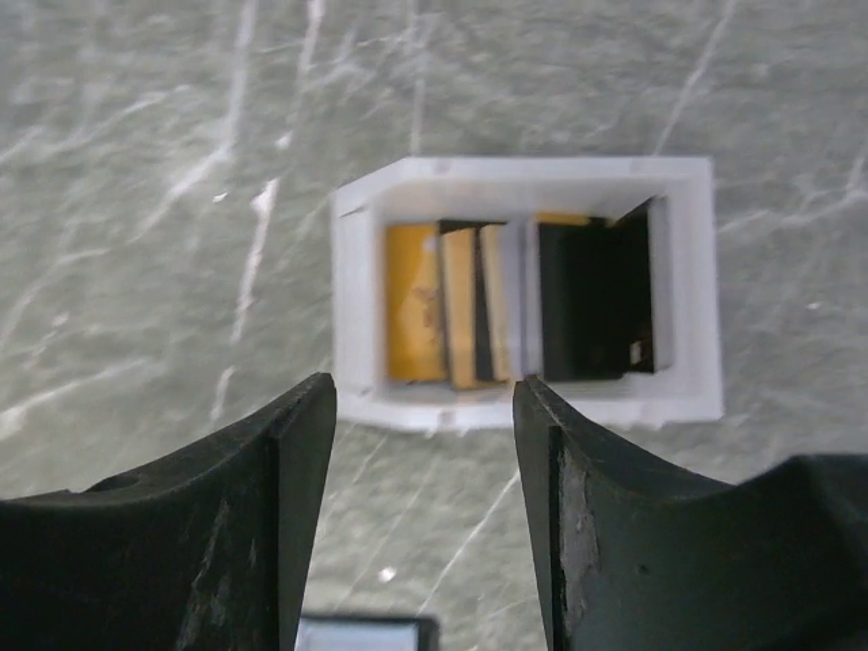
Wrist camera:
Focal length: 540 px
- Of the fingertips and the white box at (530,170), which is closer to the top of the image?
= the white box at (530,170)
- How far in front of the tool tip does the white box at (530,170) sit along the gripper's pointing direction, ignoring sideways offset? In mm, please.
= 125
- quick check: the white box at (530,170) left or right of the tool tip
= right
